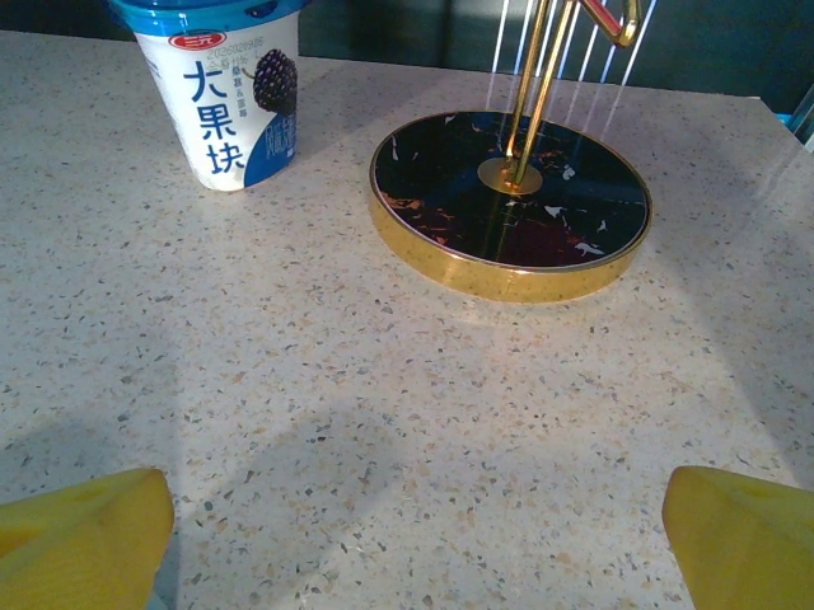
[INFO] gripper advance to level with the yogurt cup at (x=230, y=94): 19.0 centimetres
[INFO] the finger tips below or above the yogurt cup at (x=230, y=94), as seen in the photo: below
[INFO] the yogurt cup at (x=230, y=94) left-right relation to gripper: left
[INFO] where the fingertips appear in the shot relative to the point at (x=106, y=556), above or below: above
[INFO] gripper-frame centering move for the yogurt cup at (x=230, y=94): left: 8.8 centimetres, up: 6.0 centimetres
